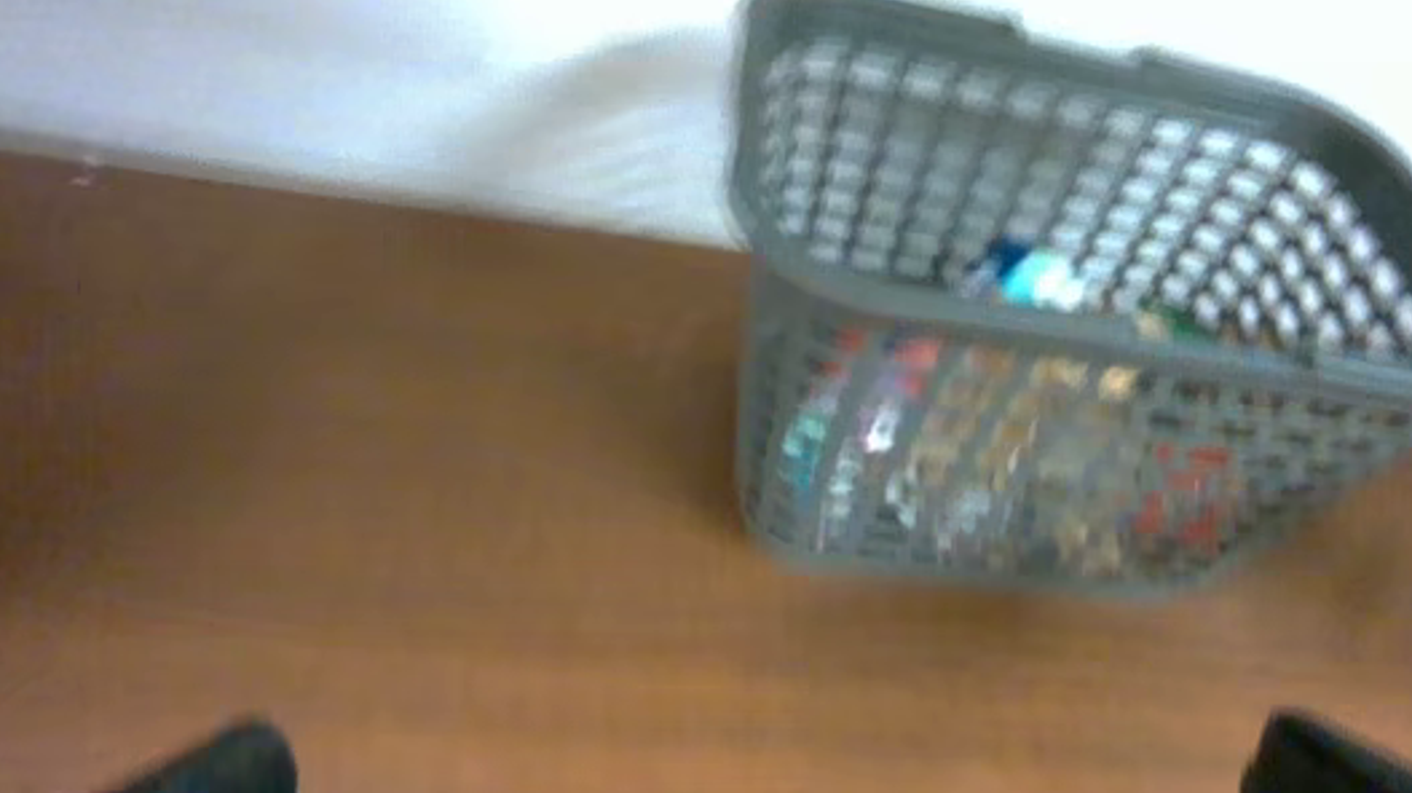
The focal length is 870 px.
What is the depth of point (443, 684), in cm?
48.7
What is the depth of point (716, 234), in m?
0.79
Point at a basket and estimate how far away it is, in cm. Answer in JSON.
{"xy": [1032, 443], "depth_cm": 45.1}
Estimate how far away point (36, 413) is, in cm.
53.4
